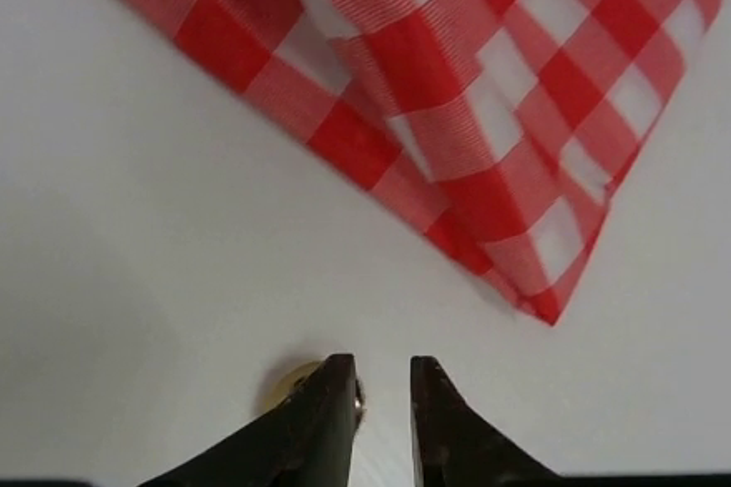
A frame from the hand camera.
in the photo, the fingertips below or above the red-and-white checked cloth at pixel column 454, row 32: below
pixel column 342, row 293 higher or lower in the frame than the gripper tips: higher
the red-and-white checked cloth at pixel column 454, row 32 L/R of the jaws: right
